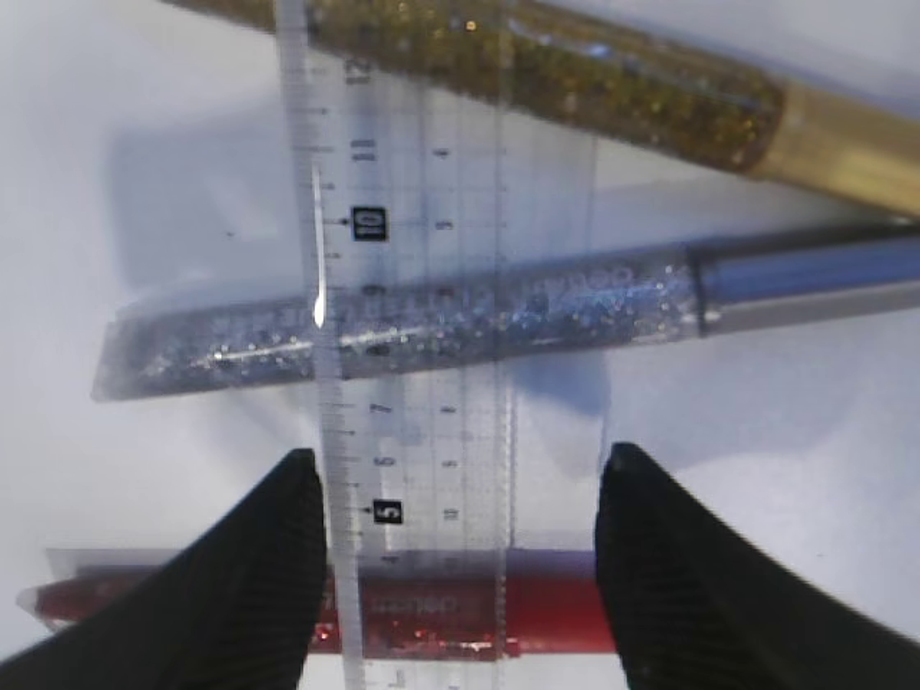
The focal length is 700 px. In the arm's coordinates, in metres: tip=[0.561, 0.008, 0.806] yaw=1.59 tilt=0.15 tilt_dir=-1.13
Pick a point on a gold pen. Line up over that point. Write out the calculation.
Gold pen: at (618, 82)
Spot straight below the gripper: (456, 466)
Error right in the picture ~ 0.021 m
Error up in the picture ~ 0.064 m
Picture right, in the arm's axes = (cos(yaw), sin(yaw)) = (cos(1.59), sin(1.59)) = (-0.019, 1.000)
Picture up, in the arm's axes = (-sin(yaw), cos(yaw)) = (-1.000, -0.019)
Move = error right * picture right + error up * picture up = 0.021 * (-0.019, 1.000) + 0.064 * (-1.000, -0.019) = (-0.064, 0.020) m
New position = tip + move = (0.561, 0.008) + (-0.064, 0.020) = (0.497, 0.028) m
Length of the move = sqrt((-0.064)**2 + 0.020**2) = 0.067 m
Lined up to begin with (within 0.02 m)? 0.067 >= 0.02, so no
